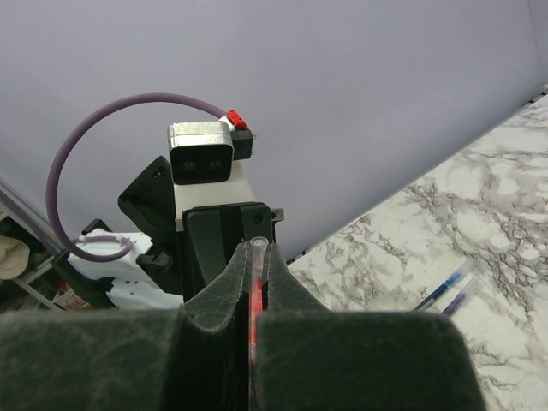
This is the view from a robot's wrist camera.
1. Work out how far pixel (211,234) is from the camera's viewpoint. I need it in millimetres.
219 mm.
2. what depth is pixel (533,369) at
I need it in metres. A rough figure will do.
0.36 m.
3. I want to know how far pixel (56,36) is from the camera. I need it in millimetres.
529 mm.
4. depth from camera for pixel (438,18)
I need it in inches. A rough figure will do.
26 in.
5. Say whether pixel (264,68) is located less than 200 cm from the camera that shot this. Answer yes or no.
Yes.
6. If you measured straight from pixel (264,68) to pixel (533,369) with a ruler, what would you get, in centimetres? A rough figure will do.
59 cm.
